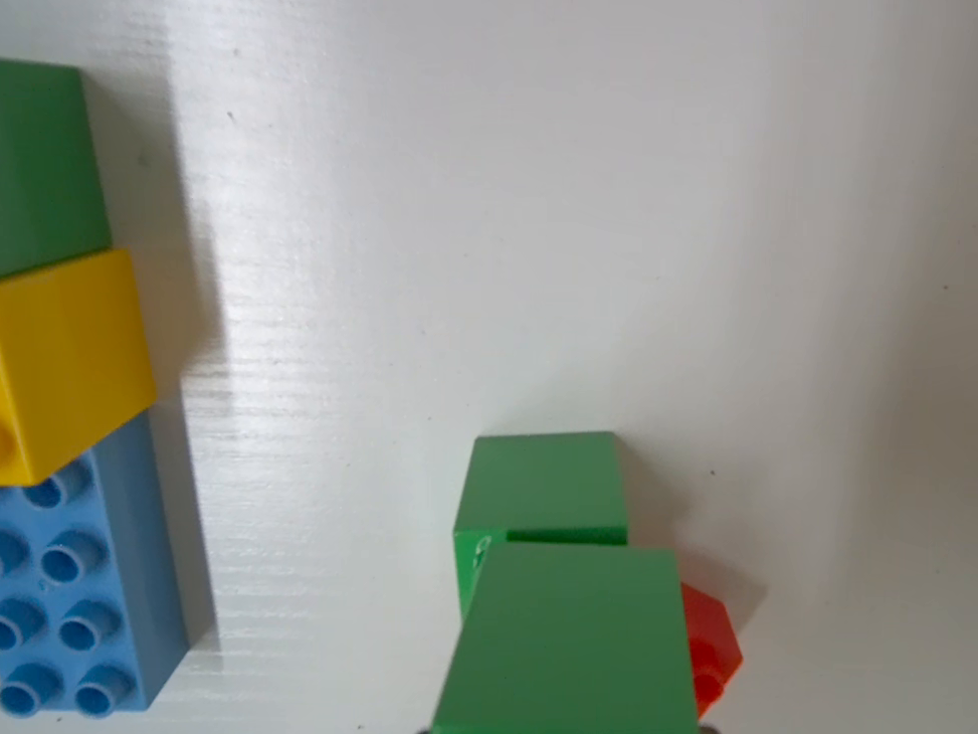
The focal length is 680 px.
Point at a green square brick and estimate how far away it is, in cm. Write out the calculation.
Pixel: (542, 483)
Endpoints: (455, 525), (626, 512)
Size in pixels = √((626 − 455)² + (525 − 512)²) = 171 px
Actual size ≈ 3.3 cm
Depth = focal length × actual size ÷ size in pixels = 680 × 3.3 ÷ 171 = 13.1 cm
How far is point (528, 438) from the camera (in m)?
0.153
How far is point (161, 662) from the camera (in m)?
0.159
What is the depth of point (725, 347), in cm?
14.9
